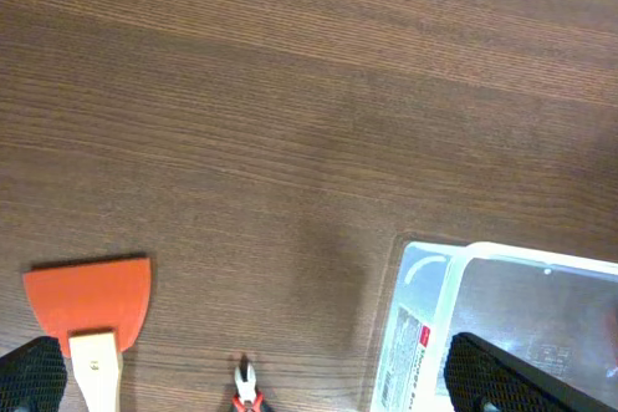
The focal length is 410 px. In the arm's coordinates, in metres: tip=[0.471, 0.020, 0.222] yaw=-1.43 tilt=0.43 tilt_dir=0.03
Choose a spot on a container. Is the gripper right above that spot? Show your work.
Container: pixel (546, 301)
Where the gripper would land: (242, 247)
Gap right in the image ≈ 0.262 m
Gap up in the image ≈ -0.046 m
Image right, in the arm's axes = (cos(yaw), sin(yaw)) = (cos(-1.43), sin(-1.43)) = (0.140, -0.990)
Image up, in the arm's axes = (-sin(yaw), cos(yaw)) = (0.990, 0.140)
Move = gap right × image right + gap up × image up = 0.262 × (0.140, -0.990) + (-0.046) × (0.990, 0.140) = (-0.009, -0.266) m
New position = tip + move = (0.471, 0.020) + (-0.009, -0.266) = (0.462, -0.246) m
Length of the move = √((-0.009)² + (-0.266)²) = 0.266 m
Lined up (within 0.02 m)? 0.266 ≥ 0.02, so no
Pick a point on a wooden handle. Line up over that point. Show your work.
Wooden handle: pixel (92, 347)
Where the gripper would land: (242, 247)
Gap right in the image ≈ -0.114 m
Gap up in the image ≈ -0.077 m
Image right, in the arm's axes = (cos(yaw), sin(yaw)) = (cos(-1.43), sin(-1.43)) = (0.140, -0.990)
Image up, in the arm's axes = (-sin(yaw), cos(yaw)) = (0.990, 0.140)
Move = gap right × image right + gap up × image up = -0.114 × (0.140, -0.990) + (-0.077) × (0.990, 0.140) = (-0.092, 0.102) m
New position = tip + move = (0.471, 0.020) + (-0.092, 0.102) = (0.379, 0.122) m
Length of the move = √((-0.092)² + 0.102²) = 0.137 m
Lined up already (within 0.02 m)? 0.137 ≥ 0.02, so no
